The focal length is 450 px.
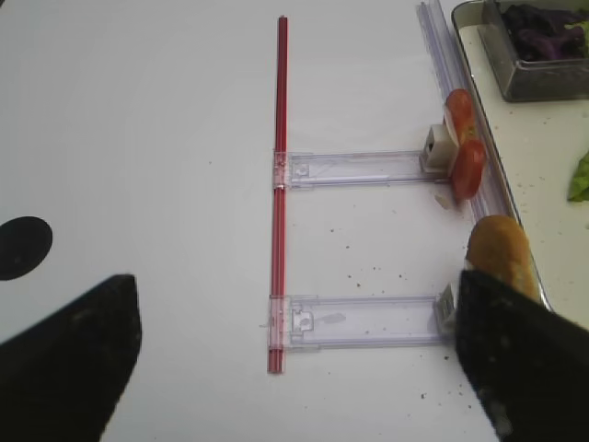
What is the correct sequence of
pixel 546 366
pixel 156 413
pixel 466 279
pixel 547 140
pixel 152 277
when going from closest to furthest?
pixel 546 366, pixel 466 279, pixel 156 413, pixel 152 277, pixel 547 140

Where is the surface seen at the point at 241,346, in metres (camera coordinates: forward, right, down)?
(0.326, -0.039, 0.106)

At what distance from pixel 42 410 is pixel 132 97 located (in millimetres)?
443

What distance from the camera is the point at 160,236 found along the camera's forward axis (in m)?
0.381

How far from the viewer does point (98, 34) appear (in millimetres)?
539

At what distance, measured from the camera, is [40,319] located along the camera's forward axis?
348mm

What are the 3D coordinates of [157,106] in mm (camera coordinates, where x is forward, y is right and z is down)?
(467, -142, -97)

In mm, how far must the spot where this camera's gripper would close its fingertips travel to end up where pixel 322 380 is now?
213

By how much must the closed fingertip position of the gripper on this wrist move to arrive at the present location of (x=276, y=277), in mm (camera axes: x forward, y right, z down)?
(233, -16, 33)

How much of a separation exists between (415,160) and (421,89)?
0.091 m

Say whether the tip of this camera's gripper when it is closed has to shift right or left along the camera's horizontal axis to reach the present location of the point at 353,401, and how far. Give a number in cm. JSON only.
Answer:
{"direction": "right", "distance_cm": 3.8}

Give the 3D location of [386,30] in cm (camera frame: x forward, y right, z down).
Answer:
(50.9, 10.3, -19.0)

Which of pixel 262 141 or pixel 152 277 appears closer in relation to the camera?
pixel 152 277

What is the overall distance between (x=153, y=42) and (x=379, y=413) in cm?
45.1

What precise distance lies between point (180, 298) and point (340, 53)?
30.9 cm

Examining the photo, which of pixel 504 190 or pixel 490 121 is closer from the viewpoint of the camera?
pixel 504 190

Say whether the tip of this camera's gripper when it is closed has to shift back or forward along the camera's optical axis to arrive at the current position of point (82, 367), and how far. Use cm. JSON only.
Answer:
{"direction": "back", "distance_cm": 2.9}

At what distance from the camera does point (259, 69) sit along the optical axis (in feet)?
1.602

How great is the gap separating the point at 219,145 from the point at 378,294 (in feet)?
0.675

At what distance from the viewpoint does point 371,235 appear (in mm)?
369

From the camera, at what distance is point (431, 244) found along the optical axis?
361mm

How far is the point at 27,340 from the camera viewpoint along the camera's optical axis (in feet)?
0.274

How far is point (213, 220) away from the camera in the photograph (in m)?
0.387

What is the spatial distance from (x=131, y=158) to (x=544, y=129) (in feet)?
1.263

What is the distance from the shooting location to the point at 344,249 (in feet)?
1.193

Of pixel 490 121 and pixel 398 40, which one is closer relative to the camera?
pixel 490 121

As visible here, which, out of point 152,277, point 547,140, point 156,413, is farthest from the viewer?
point 547,140
